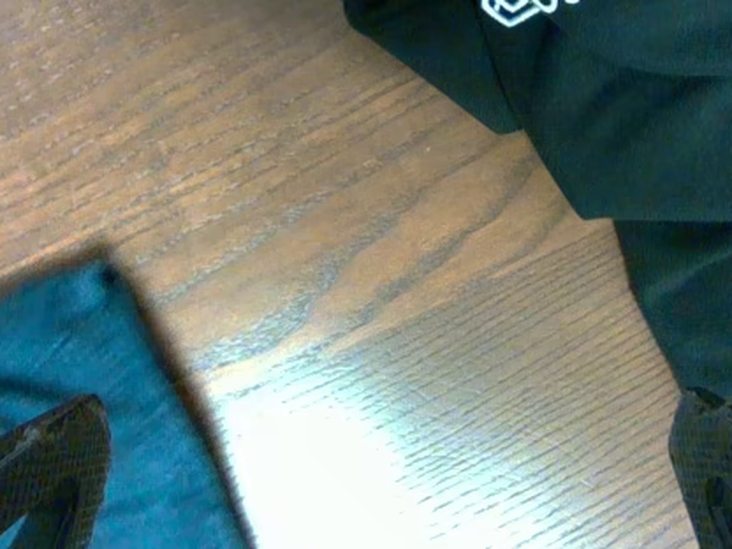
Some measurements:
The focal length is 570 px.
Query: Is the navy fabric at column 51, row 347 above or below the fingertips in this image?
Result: Above.
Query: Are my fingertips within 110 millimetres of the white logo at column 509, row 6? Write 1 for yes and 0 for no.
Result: 0
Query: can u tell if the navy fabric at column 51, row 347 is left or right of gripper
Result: Left.
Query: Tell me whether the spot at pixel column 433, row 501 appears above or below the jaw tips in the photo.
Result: Below.
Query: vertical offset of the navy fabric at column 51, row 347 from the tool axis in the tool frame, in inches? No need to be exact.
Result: Down: 3 inches.
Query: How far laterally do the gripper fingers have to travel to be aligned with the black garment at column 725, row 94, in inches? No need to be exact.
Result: Right: 5 inches.
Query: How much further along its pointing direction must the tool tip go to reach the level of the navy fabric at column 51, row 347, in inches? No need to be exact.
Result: 5 inches.
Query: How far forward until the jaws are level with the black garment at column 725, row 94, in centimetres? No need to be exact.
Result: 14 centimetres.
